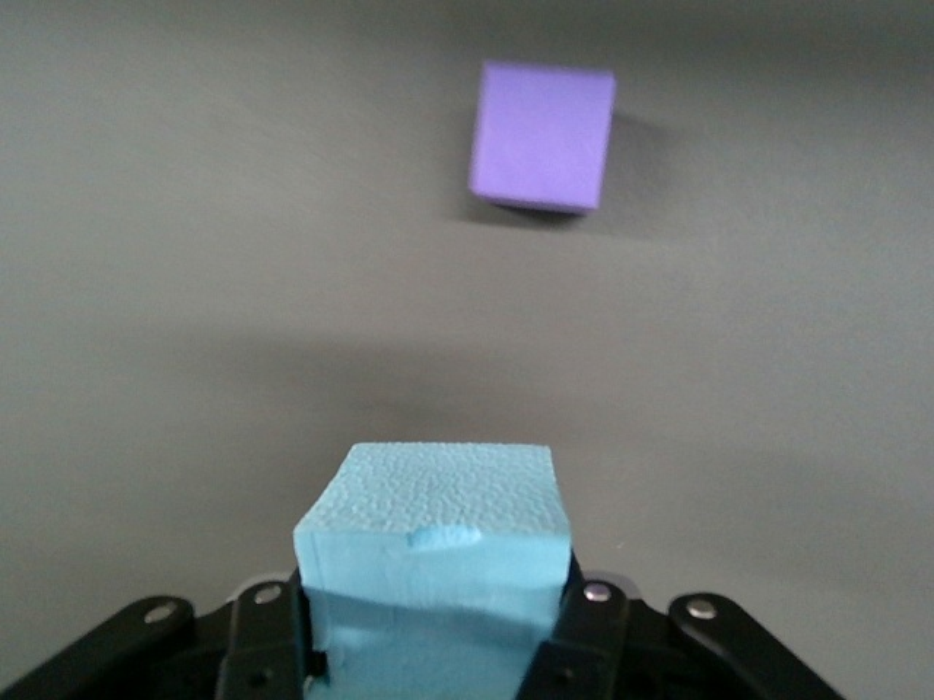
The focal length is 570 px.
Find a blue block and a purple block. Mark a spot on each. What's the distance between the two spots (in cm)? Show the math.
Blue block: at (435, 562), depth ~ 11.6 cm
Purple block: at (540, 133), depth ~ 26.9 cm
Gap across the image ~ 15.3 cm
Depth gap = 26.9 - 11.6 = 15.3 cm
Distance = sqrt(gap across the image**2 + depth gap**2) = sqrt(15.3**2 + 15.3**2) = 21.6 cm
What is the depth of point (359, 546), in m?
0.12
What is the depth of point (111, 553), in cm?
40.8
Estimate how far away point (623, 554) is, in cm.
36.0
